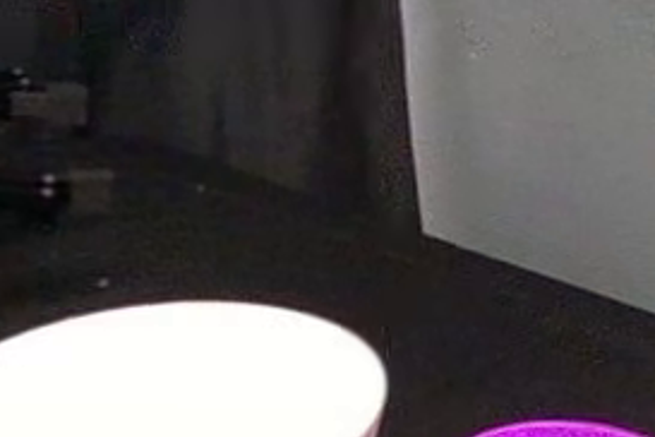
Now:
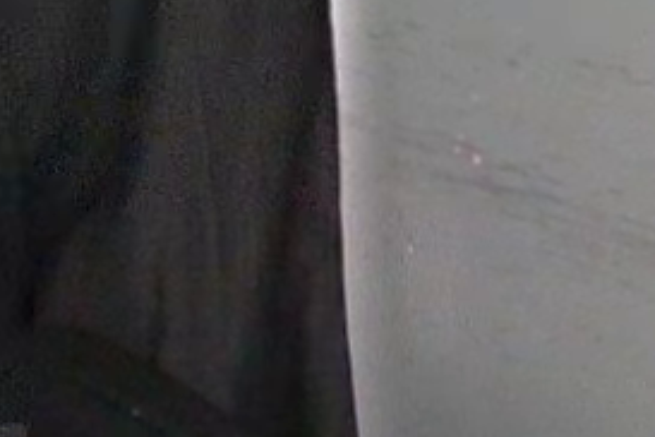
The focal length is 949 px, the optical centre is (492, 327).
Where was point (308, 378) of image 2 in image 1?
[370, 190]
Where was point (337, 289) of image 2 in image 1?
[397, 92]
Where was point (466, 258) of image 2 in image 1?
[531, 51]
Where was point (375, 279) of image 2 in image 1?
[435, 95]
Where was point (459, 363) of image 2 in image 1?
[526, 170]
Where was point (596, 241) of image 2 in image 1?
out of view
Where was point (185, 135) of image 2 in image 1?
out of view
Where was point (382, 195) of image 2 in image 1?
[440, 0]
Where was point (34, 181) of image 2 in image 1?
out of view
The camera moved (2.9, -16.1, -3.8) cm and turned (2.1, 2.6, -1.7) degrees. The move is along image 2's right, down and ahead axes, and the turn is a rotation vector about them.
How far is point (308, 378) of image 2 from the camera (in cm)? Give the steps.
Match in image 1: (370, 190)
Lens distortion: small
With the camera's turn undone = (370, 190) rotated by (-2.1, -2.6, 1.7) degrees = (330, 220)
Shift in y = 220 - 378 = -158 px
Pixels from centre = 220 - 327 = -107 px
Depth = (focal length * move down - pixels from centre * move ahead) / shift = (949 * (-16.1) - (-107) * (-3.8)) / (-158) = (-15278.9 - 406.6) / (-158) = -15685.5 / (-158) = 99.3 cm
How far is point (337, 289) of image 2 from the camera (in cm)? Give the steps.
Match in image 1: (397, 92)
Lens distortion: small
With the camera's turn undone = (397, 92) rotated by (-2.1, -2.6, 1.7) degrees = (361, 124)
Shift in y = 124 - 289 = -165 px
Pixels from centre = 124 - 327 = -203 px
Depth = (focal length * move down - pixels from centre * move ahead) / shift = (949 * (-16.1) - (-203) * (-3.8)) / (-165) = (-15278.9 - 771.4) / (-165) = -16050.3 / (-165) = 97.3 cm
